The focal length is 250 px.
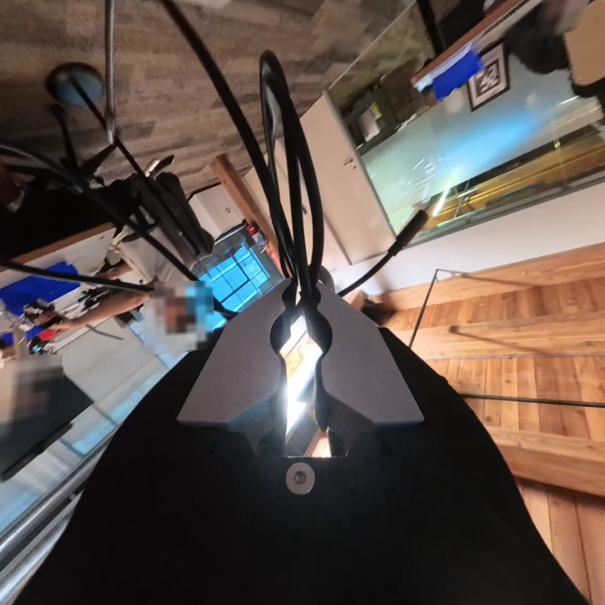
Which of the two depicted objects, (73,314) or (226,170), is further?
(226,170)

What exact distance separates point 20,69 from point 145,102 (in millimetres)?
679

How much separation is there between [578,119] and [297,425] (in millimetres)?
3923

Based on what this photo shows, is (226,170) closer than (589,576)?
No

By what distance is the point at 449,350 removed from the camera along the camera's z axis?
300.4 centimetres

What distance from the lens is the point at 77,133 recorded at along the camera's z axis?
1.52 m

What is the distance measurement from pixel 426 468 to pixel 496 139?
3891 mm

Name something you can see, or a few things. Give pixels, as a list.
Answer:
- desk (108, 342)

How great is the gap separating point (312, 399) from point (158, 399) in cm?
276.8

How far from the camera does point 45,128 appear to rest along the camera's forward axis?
4.495 feet

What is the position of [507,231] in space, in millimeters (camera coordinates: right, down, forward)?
(2537, -877, 3147)

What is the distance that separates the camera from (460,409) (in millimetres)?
67

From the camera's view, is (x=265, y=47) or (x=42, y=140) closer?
(x=42, y=140)

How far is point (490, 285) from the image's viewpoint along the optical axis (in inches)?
138.54

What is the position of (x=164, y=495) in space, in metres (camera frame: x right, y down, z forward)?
(-0.026, 0.037, 0.048)

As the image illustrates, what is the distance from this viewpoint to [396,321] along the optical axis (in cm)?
430.7

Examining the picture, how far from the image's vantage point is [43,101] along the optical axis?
4.033 feet

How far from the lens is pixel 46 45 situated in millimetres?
1029
